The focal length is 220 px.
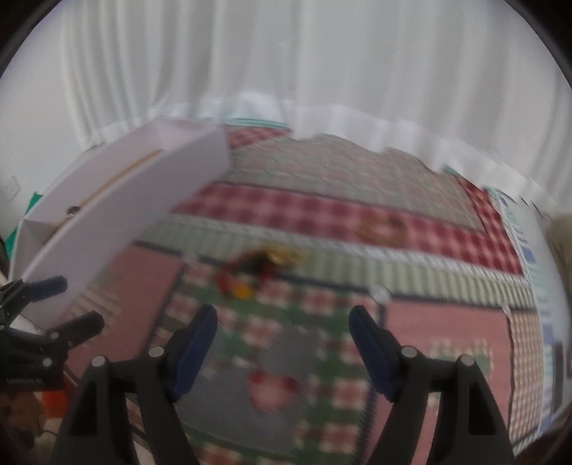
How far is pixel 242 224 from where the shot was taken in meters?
0.31

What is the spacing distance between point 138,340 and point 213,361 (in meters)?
0.10

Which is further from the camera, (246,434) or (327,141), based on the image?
(327,141)

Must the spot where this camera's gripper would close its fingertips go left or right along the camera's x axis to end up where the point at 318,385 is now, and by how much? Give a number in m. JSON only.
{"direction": "right", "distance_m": 0.033}

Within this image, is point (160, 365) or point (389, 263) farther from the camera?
point (389, 263)

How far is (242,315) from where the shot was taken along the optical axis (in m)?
0.22

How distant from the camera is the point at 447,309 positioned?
0.21 metres

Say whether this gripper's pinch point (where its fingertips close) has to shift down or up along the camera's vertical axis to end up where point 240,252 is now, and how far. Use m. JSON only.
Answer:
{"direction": "up", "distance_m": 0.030}

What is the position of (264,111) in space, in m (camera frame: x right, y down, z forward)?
(-0.054, -0.391, 0.549)

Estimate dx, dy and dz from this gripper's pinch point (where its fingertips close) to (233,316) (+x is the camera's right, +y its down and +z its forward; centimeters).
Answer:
(-5.3, 3.8, 9.2)

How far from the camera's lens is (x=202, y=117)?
2.007 feet

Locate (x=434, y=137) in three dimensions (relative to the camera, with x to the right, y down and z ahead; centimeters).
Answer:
(35.2, -25.3, 37.1)

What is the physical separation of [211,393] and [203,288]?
0.12 meters

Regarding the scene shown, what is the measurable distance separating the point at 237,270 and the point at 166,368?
0.642 feet

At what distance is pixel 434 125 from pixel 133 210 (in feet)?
2.04

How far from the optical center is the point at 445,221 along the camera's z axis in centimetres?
30.9

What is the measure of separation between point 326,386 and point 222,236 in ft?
0.74

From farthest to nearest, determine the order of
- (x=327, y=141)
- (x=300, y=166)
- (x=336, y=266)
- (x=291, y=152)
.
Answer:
(x=327, y=141)
(x=291, y=152)
(x=300, y=166)
(x=336, y=266)

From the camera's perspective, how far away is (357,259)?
0.868ft

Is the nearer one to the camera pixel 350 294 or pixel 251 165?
pixel 350 294

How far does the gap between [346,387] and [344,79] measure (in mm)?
569

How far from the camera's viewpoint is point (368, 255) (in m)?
0.27

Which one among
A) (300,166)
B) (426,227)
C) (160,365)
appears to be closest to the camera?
(160,365)

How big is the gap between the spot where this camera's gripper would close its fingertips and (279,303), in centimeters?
10.4

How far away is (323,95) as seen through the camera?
16.18 inches

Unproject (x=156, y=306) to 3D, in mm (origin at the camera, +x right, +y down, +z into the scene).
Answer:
(-150, 71, 225)

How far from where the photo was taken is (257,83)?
496 millimetres
